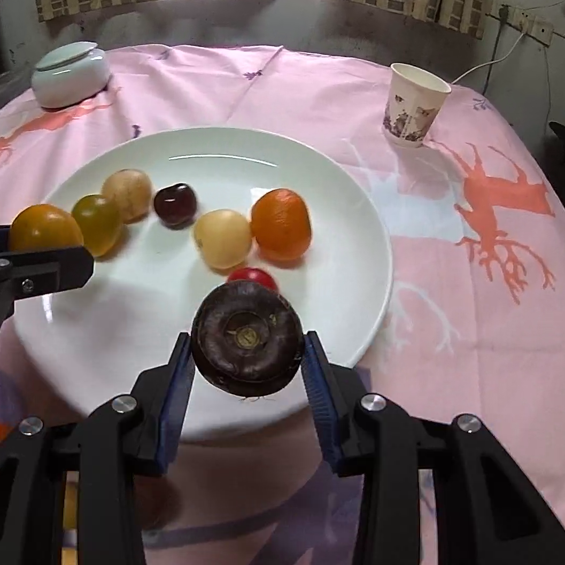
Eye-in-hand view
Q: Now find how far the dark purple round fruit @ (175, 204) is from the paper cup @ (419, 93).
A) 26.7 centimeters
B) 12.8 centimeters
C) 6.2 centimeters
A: A
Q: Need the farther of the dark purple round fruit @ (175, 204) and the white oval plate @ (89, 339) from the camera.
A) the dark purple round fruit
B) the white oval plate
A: A
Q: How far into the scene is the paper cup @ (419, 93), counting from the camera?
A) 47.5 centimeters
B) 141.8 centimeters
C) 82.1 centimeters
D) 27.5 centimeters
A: D
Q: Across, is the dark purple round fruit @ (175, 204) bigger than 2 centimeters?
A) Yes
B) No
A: A
